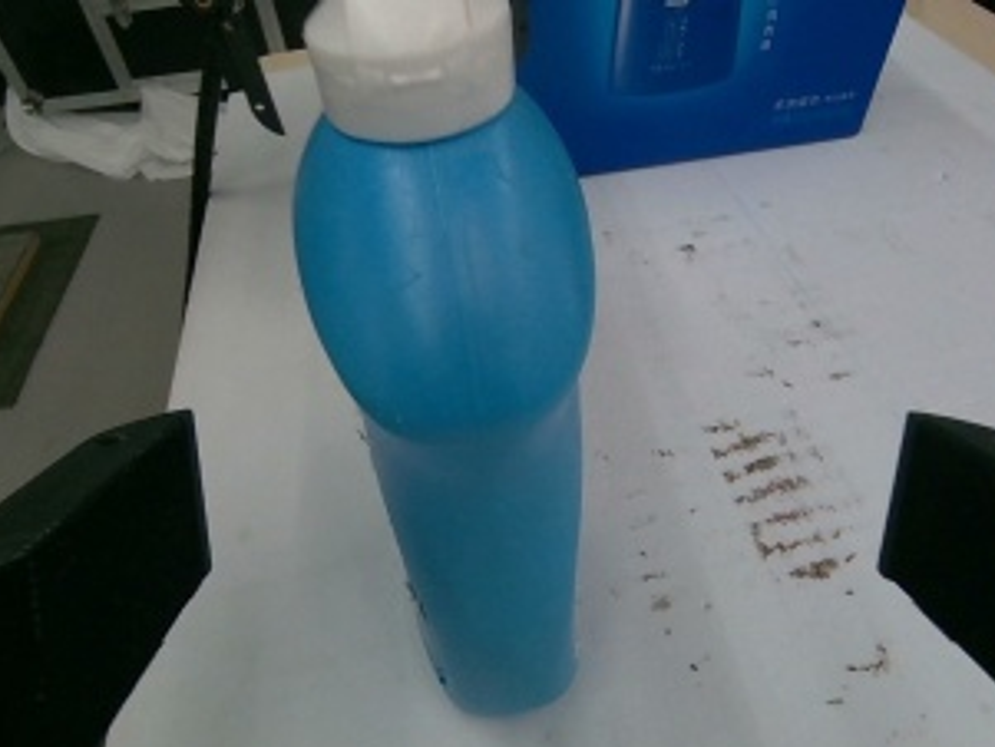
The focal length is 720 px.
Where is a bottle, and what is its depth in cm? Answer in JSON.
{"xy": [454, 381], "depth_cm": 11.2}
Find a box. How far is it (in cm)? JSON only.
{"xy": [699, 64], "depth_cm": 37.6}
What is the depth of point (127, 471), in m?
0.077
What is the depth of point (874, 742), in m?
0.207
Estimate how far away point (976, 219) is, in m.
0.360
